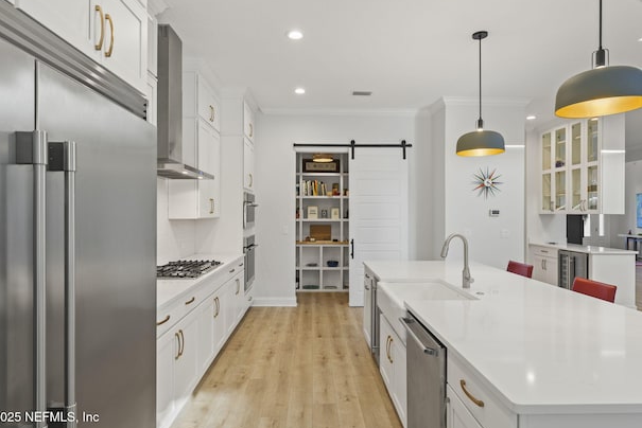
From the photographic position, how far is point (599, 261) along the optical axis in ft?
15.9

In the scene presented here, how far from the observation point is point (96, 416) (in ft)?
3.53

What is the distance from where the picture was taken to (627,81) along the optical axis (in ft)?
5.44

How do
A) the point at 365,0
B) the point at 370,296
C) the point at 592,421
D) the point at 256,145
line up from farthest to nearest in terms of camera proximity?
the point at 256,145
the point at 370,296
the point at 365,0
the point at 592,421

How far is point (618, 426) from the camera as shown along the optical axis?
1.03 meters

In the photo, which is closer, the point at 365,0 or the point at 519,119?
the point at 365,0

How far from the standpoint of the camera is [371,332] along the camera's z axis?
3.54m

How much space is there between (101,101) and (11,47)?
31 centimetres

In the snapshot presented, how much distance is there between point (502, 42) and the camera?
3.38 m

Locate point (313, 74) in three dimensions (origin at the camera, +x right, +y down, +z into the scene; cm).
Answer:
(-8, -150, 416)

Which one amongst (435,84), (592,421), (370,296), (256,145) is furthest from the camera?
(256,145)

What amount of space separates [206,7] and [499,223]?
4.30 m

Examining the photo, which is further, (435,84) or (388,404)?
(435,84)

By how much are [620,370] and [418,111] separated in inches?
189

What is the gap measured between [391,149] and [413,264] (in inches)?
91.6

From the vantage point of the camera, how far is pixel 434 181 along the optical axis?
560 cm

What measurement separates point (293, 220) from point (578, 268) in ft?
12.5

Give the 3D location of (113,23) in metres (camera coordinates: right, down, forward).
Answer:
(-0.77, -0.71, 1.44)

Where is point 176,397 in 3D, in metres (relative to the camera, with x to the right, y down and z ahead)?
(-0.89, 1.14, 2.40)

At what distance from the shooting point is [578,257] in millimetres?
5015

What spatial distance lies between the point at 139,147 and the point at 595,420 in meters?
1.58

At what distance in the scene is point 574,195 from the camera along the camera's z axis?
566cm
